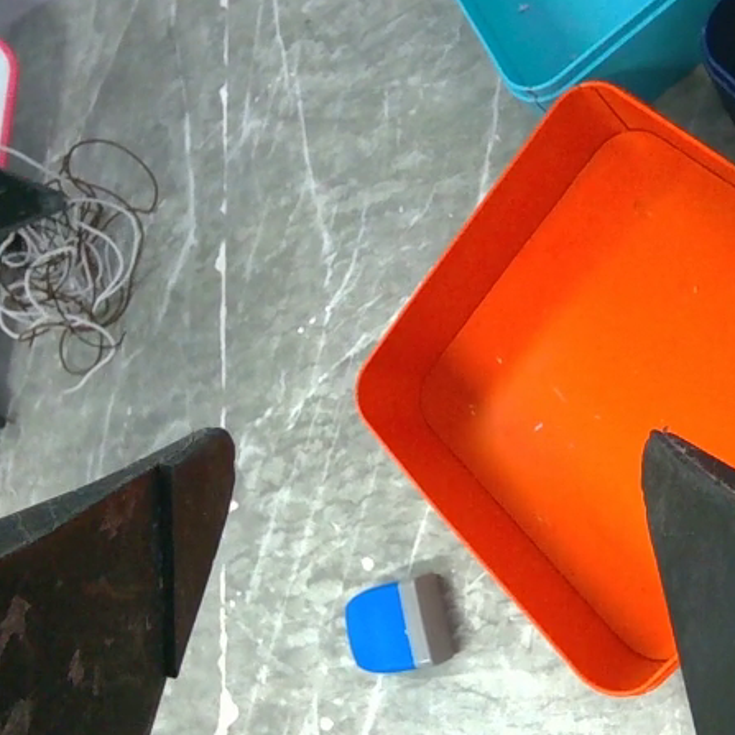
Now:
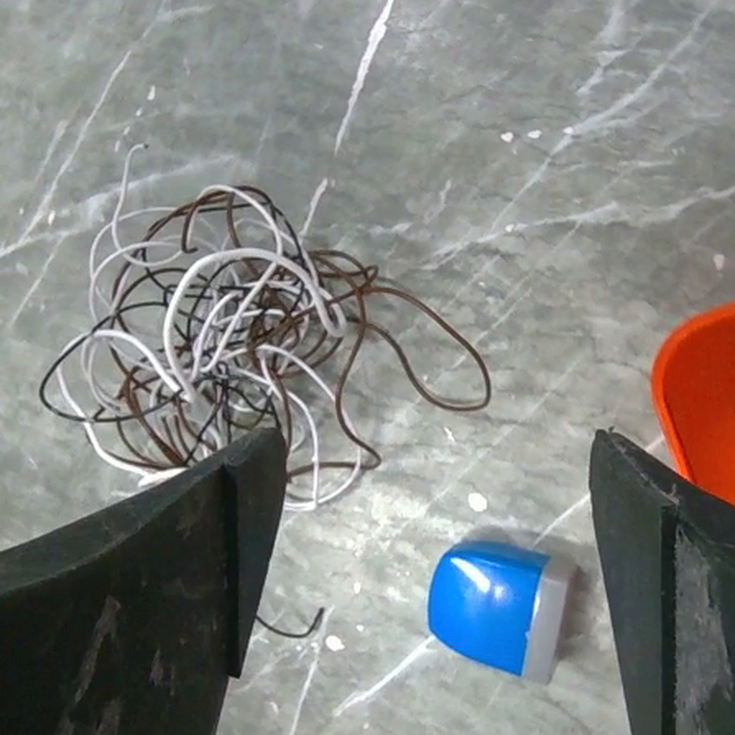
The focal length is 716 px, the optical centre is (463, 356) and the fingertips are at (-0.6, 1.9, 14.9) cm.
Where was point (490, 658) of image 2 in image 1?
[396, 666]
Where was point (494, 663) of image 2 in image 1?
[398, 669]
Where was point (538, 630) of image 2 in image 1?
[412, 625]
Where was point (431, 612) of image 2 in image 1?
[349, 650]
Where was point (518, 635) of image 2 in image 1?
[402, 635]
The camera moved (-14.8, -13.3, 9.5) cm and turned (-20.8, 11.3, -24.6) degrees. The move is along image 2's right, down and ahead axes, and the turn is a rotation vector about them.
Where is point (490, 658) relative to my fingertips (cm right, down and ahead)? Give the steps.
Match in image 1: (396, 666)
Lens distortion: small
Corrected for the turn = (396, 666) rotated by (20.8, -11.3, 24.6) degrees = (194, 320)
Parallax in y = 320 - 658 = -338 px
Pixels from centre = 320 - 356 = -36 px
Depth = (focal length * move down - pixels from centre * move ahead) / parallax = (716 * (-13.3) - (-36) * 9.5) / (-338) = (-9522.8 - (-342)) / (-338) = -9180.8 / (-338) = 27.2 cm
Right of the camera = (x - centre x) * depth / focal length = (490 - 463) * 27.2 / 716 = 1.0 cm
Down from the camera = (y - centre y) * depth / focal length = (658 - 356) * 27.2 / 716 = 11.5 cm
From the fingertips = (right, down, depth) - fingertips = (1.0, 11.5, 27.2) - (-0.6, 1.9, 14.9) = (1.6, 9.6, 12.3) cm
Between the fingers? no
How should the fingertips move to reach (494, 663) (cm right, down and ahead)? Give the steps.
Match in image 1: (398, 669)
Lens distortion: small
Corrected for the turn = (398, 669) rotated by (20.8, -11.3, 24.6) degrees = (195, 324)
Parallax in y = 324 - 663 = -339 px
Pixels from centre = 324 - 356 = -32 px
Depth = (focal length * move down - pixels from centre * move ahead) / parallax = (716 * (-13.3) - (-32) * 9.5) / (-339) = (-9522.8 - (-304)) / (-339) = -9218.8 / (-339) = 27.2 cm
Right of the camera = (x - centre x) * depth / focal length = (494 - 463) * 27.2 / 716 = 1.2 cm
Down from the camera = (y - centre y) * depth / focal length = (663 - 356) * 27.2 / 716 = 11.7 cm
From the fingertips = (right, down, depth) - fingertips = (1.2, 11.7, 27.2) - (-0.6, 1.9, 14.9) = (1.8, 9.8, 12.3) cm
Between the fingers? no
